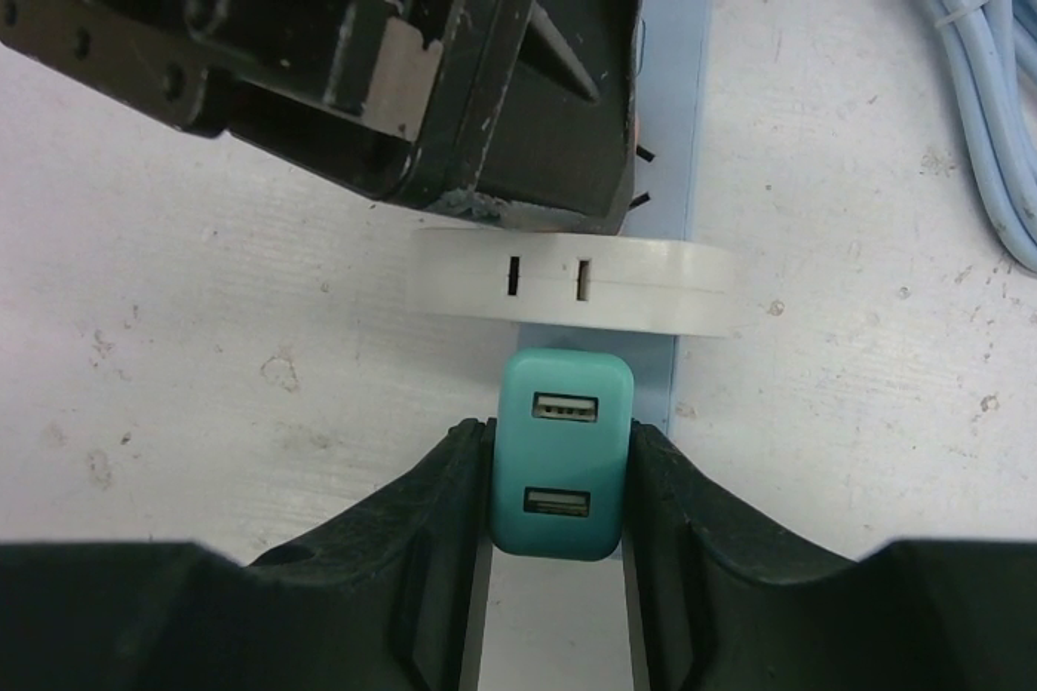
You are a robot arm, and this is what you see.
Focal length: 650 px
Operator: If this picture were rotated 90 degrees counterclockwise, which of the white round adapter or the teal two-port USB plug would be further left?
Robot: The white round adapter.
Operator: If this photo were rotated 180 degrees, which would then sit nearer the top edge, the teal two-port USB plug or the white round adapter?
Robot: The teal two-port USB plug.
